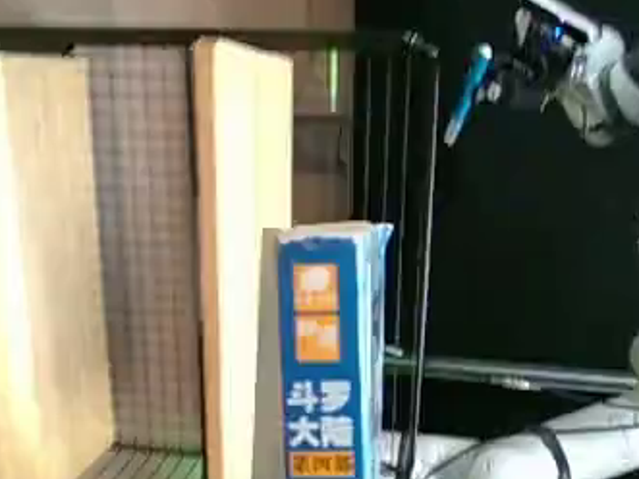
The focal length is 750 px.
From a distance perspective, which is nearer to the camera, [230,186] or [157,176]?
[230,186]

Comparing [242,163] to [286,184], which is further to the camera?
[286,184]

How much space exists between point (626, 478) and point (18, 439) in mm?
1254

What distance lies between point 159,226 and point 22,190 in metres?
0.151

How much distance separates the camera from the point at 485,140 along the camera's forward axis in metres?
1.593

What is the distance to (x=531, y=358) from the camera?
170.7 cm

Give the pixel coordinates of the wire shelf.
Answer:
(111,282)

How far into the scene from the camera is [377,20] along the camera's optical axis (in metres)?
1.581

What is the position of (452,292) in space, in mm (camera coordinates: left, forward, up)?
(-307, 1704, -123)

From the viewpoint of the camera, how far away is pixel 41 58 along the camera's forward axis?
48.0cm

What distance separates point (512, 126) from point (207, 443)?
1.322 m

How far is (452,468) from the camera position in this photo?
1113mm

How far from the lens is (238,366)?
393 millimetres

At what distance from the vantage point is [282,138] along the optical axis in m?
0.477

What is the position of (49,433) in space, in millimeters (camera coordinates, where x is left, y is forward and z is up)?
(175, 488, -127)

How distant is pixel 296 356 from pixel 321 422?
12mm

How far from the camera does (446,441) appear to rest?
113.4 centimetres

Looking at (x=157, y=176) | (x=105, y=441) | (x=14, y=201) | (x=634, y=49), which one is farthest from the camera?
(x=634, y=49)
